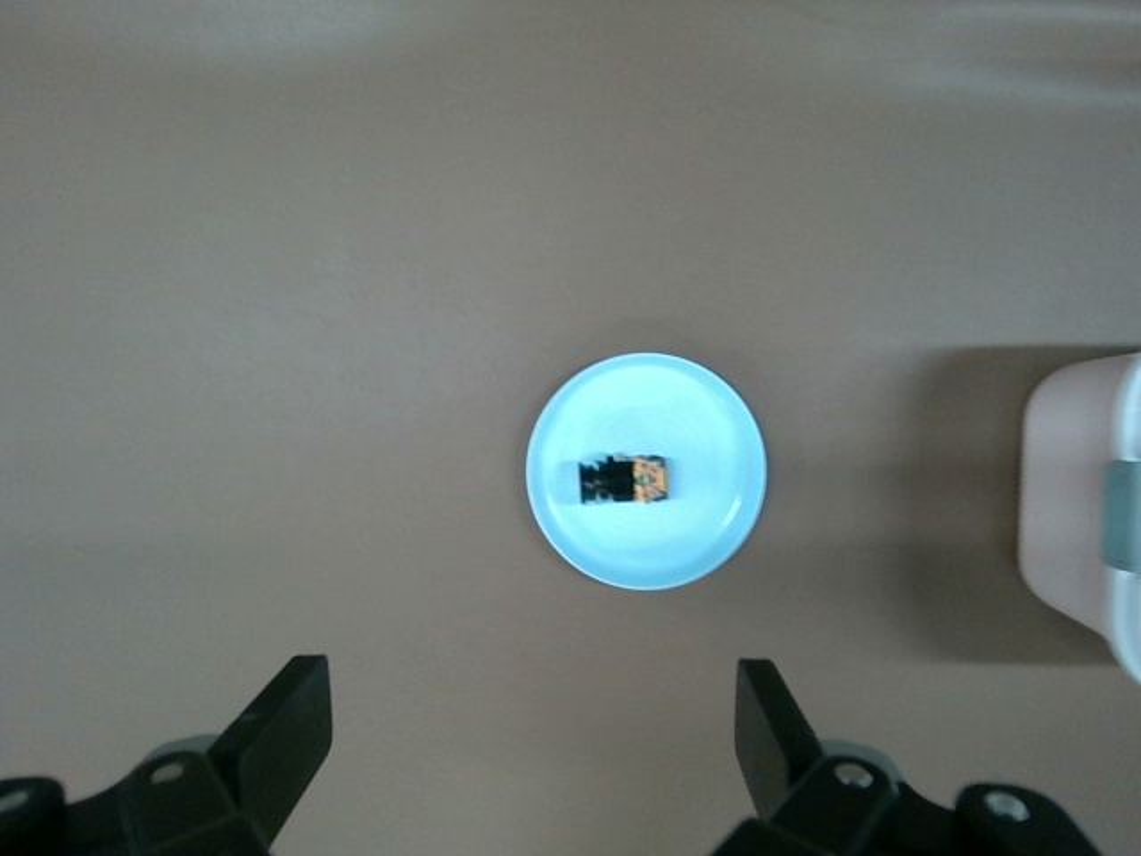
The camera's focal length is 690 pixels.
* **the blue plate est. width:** 188mm.
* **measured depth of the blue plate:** 550mm.
